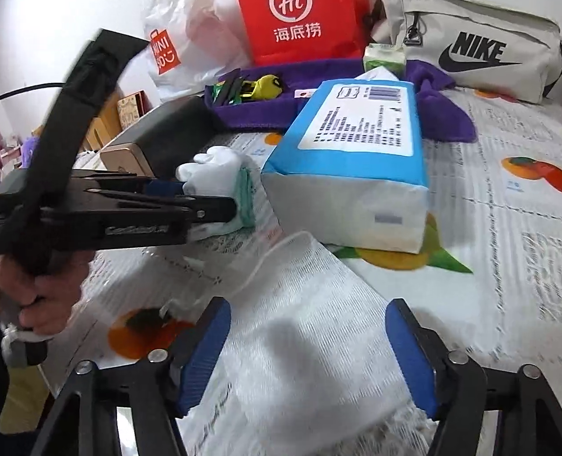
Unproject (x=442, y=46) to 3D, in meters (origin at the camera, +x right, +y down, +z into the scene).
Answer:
(0.243, -0.289, 0.299)

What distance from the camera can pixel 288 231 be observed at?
173 millimetres

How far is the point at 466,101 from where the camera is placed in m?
0.290

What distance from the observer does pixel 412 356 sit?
0.077 meters

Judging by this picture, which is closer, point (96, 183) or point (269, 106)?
point (96, 183)

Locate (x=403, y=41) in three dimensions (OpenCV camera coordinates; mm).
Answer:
(191, -308, 335)

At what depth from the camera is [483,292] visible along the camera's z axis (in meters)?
0.118

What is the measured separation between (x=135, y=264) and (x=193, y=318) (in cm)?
8.4

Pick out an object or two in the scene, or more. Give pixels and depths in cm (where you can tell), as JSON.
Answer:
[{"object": "white mesh cloth", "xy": [311, 328]}, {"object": "glove", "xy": [214, 171], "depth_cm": 21.8}]

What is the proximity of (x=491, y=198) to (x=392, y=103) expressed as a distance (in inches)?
4.17

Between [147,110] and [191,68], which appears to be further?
[147,110]

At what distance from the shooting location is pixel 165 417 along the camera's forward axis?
51 mm

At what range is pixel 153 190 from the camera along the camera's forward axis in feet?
0.643

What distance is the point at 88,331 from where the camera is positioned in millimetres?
162

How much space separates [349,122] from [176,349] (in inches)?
6.07

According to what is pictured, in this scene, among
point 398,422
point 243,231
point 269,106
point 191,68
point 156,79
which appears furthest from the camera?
point 156,79

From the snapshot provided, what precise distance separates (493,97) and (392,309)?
42.1 cm

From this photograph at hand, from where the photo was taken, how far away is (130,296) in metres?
0.179
